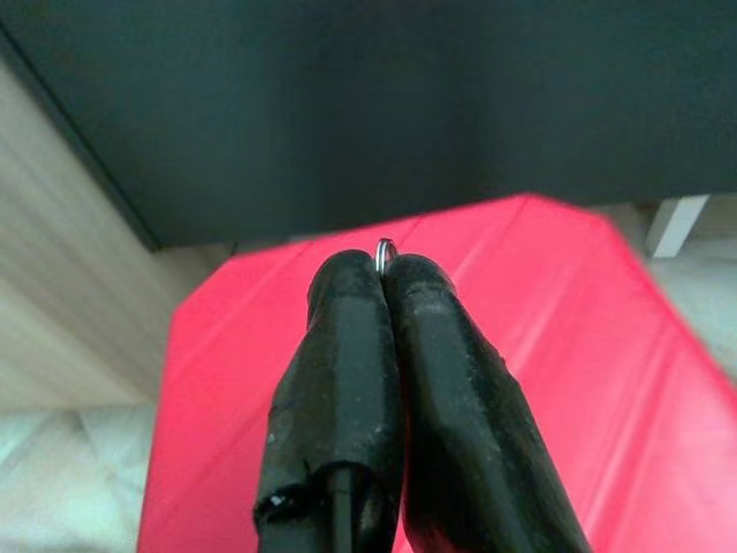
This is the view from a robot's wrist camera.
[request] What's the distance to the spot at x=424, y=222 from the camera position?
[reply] Close to 27.6cm.
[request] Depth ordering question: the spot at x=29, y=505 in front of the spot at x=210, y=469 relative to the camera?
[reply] no
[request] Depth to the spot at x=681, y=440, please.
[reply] 17.6cm, roughly.
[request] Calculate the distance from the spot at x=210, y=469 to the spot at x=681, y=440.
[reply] Somewhere around 19.6cm.
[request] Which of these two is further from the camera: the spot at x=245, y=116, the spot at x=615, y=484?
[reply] My answer is the spot at x=245, y=116.
